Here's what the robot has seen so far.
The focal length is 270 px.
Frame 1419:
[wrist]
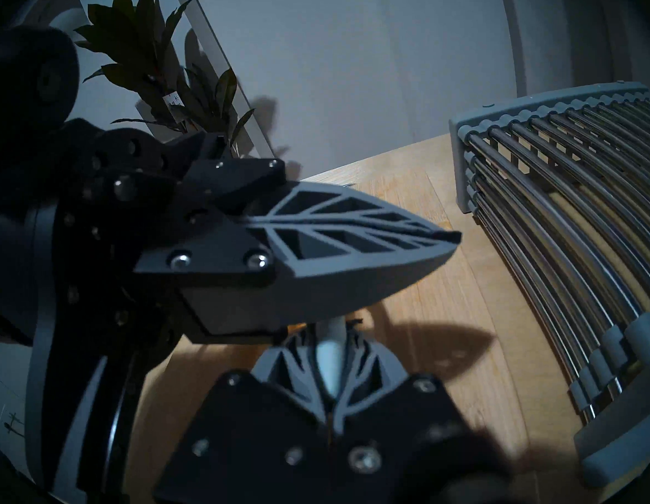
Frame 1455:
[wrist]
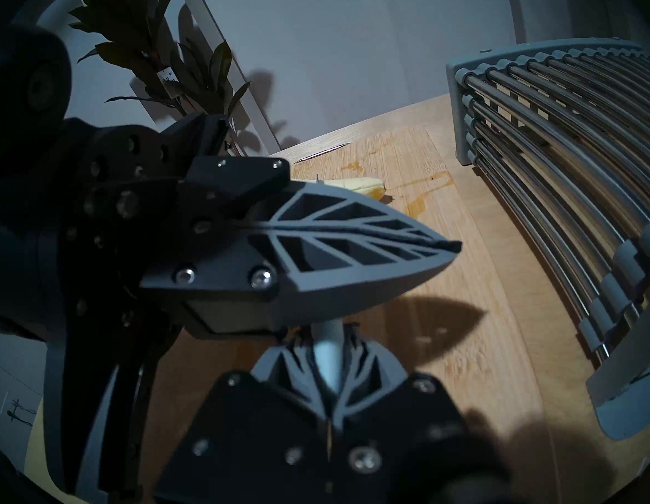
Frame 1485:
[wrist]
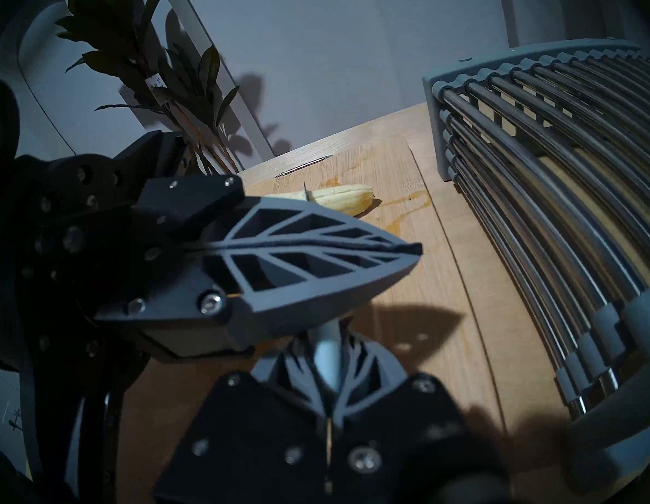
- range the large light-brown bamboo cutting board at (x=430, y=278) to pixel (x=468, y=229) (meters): 0.063
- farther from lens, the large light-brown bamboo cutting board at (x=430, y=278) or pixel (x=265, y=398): large light-brown bamboo cutting board at (x=430, y=278)
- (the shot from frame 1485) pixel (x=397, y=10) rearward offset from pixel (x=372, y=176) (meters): 0.678
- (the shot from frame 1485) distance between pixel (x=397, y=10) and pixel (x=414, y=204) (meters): 1.210
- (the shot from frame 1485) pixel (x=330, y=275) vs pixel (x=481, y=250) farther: pixel (x=481, y=250)
